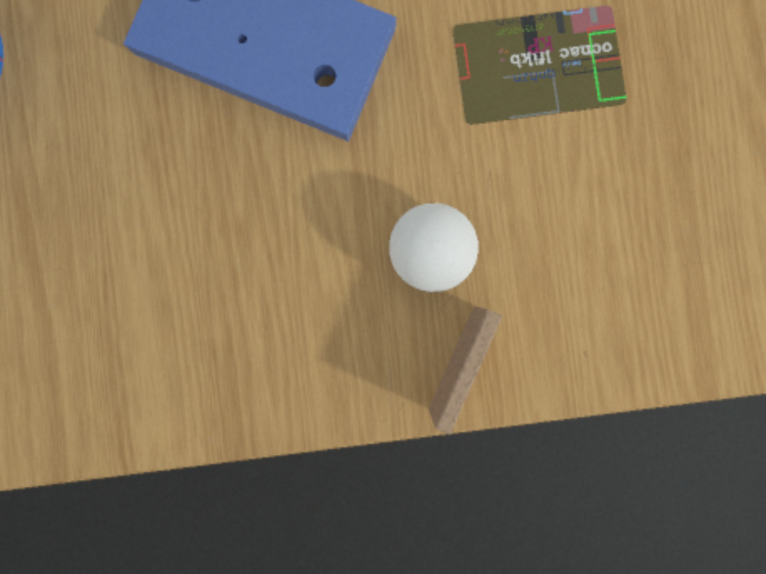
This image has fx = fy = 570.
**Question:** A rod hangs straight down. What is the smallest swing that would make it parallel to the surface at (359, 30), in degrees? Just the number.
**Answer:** 90

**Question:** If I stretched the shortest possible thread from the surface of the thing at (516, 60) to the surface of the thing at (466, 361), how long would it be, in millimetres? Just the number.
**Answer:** 95

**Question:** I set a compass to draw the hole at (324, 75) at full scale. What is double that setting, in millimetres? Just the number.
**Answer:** 12

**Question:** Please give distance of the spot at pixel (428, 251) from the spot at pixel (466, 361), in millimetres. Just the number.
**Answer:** 52

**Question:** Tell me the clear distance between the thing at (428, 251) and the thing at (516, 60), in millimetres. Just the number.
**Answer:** 51

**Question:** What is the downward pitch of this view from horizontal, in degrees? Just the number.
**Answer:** 89

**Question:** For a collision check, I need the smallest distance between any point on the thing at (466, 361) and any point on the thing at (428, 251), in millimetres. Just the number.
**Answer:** 16

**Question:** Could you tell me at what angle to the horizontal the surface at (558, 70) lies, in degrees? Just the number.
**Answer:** 0

